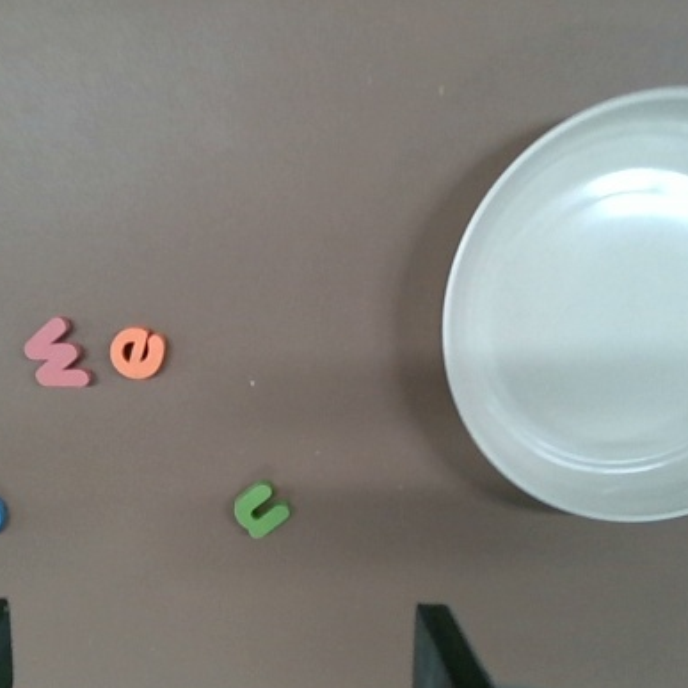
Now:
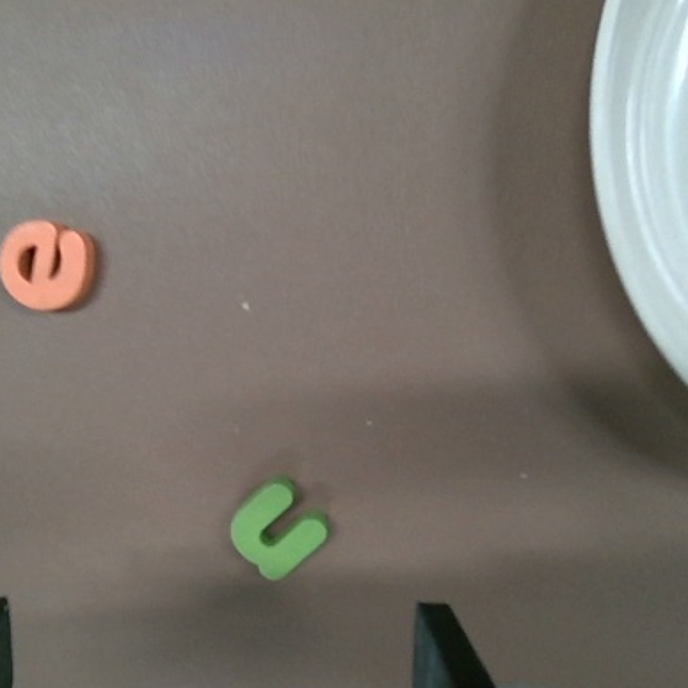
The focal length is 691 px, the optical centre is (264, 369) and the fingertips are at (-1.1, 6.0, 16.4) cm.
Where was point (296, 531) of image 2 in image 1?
[272, 512]
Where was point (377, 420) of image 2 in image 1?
[322, 451]
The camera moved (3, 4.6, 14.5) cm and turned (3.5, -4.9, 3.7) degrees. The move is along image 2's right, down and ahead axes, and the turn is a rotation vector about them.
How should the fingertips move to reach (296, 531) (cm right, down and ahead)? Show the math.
In image 1: (272, 512)
Lens distortion: small
With the camera's turn undone = (272, 512) rotated by (-3.5, 4.9, -3.7) degrees = (343, 555)
Shift in x = 343 - 296 = 47 px
Pixels from centre = 343 - 264 = 79 px
Depth = (focal length * move right - pixels from centre * move ahead) / shift = (691 * 3 - 79 * 14.5) / 47 = (2073 - 1145.5) / 47 = 927.5 / 47 = 19.7 cm
Right of the camera = (x - centre x) * depth / focal length = (296 - 264) * 19.7 / 691 = 0.9 cm
Down from the camera = (y - centre y) * depth / focal length = (531 - 369) * 19.7 / 691 = 4.6 cm
From the fingertips = (right, down, depth) - fingertips = (0.9, 4.6, 19.7) - (-1.1, 6.0, 16.4) = (2.0, -1.4, 3.3) cm
Would the fingertips close on that exact spot? no
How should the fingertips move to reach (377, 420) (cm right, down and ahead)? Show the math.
In image 1: (322, 451)
Lens distortion: small
With the camera's turn undone = (322, 451) rotated by (-3.5, 4.9, -3.7) degrees = (390, 489)
Shift in y = 489 - 420 = 69 px
Pixels from centre = 489 - 369 = 120 px
Depth = (focal length * move down - pixels from centre * move ahead) / shift = (691 * 4.6 - 120 * 14.5) / 69 = (3178.6 - 1740) / 69 = 1438.6 / 69 = 20.8 cm
Right of the camera = (x - centre x) * depth / focal length = (377 - 264) * 20.8 / 691 = 3.4 cm
Down from the camera = (y - centre y) * depth / focal length = (420 - 369) * 20.8 / 691 = 1.5 cm
From the fingertips = (right, down, depth) - fingertips = (3.4, 1.5, 20.8) - (-1.1, 6.0, 16.4) = (4.5, -4.5, 4.4) cm
Would the fingertips close on that exact spot? no
